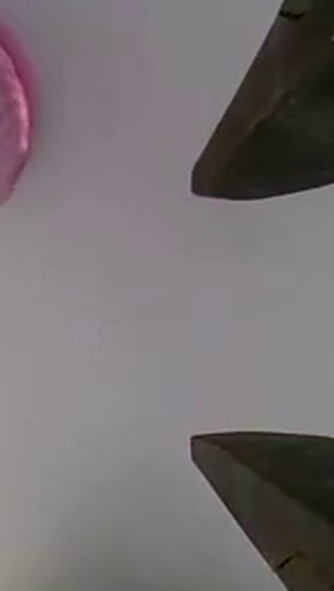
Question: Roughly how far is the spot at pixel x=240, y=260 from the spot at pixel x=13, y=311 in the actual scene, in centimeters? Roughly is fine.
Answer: roughly 8 cm

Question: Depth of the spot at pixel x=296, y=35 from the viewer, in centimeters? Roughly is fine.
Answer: roughly 8 cm

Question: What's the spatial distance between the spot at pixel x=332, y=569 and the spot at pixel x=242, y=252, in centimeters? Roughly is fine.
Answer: roughly 17 cm

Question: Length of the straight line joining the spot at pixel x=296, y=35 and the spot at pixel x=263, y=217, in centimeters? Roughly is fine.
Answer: roughly 15 cm

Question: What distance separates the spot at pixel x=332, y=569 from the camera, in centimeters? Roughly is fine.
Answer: roughly 6 cm

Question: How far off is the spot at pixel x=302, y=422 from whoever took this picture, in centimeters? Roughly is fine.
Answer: roughly 26 cm

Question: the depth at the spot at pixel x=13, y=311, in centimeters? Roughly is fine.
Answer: roughly 24 cm

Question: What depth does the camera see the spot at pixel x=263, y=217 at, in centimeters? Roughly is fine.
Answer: roughly 23 cm

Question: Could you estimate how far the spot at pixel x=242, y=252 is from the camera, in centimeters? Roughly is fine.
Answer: roughly 23 cm

